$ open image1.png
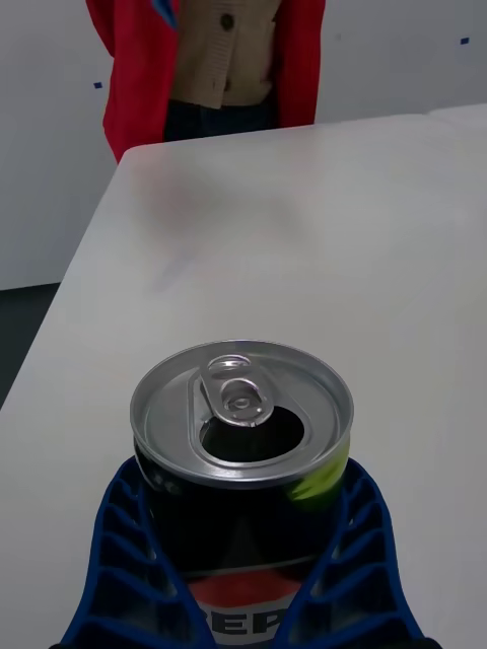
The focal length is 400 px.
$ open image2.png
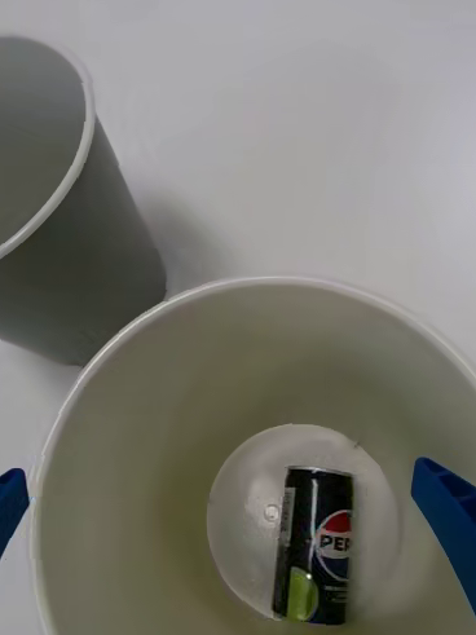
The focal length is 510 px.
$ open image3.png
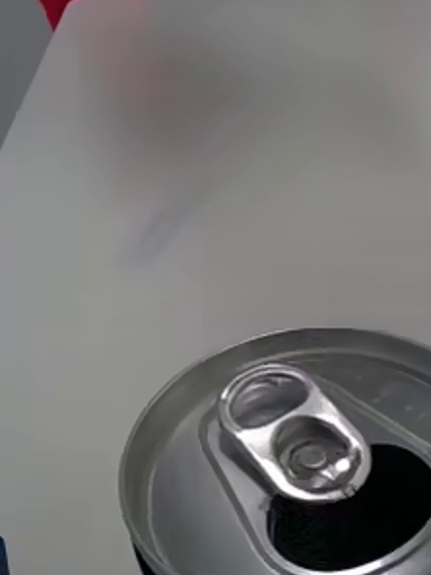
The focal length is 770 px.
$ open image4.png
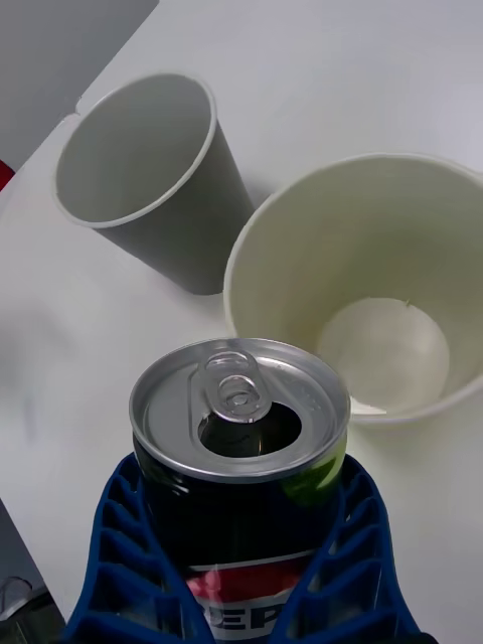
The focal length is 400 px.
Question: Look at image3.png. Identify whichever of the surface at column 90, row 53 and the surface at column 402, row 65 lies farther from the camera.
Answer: The surface at column 90, row 53.

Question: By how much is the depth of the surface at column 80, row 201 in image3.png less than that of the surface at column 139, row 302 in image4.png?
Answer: 9.0 inches.

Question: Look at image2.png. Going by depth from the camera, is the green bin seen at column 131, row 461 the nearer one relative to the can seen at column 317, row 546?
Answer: Yes.

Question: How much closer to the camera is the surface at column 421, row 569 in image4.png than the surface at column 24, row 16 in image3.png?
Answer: 45.4 inches.

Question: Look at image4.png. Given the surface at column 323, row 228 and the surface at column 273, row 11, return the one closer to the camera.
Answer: The surface at column 323, row 228.

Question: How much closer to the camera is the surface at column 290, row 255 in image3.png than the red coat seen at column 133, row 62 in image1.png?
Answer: 14.8 inches.

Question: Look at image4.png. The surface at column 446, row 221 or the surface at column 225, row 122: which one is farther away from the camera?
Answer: The surface at column 225, row 122.

